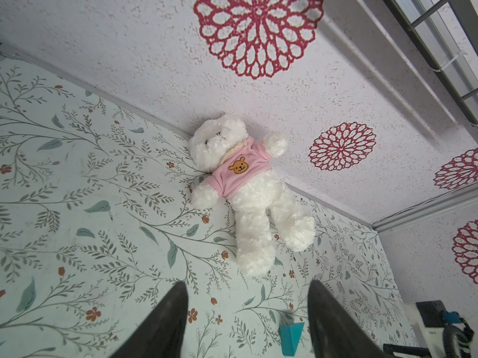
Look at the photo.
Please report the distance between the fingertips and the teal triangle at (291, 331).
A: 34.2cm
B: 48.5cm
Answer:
A
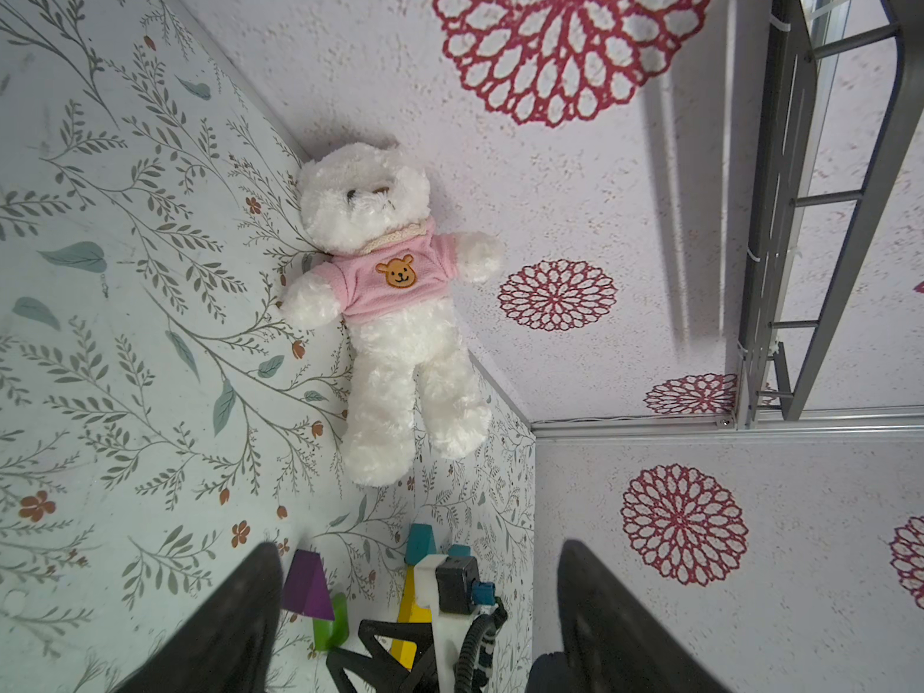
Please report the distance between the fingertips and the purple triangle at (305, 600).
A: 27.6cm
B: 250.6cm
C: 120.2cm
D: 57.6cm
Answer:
A
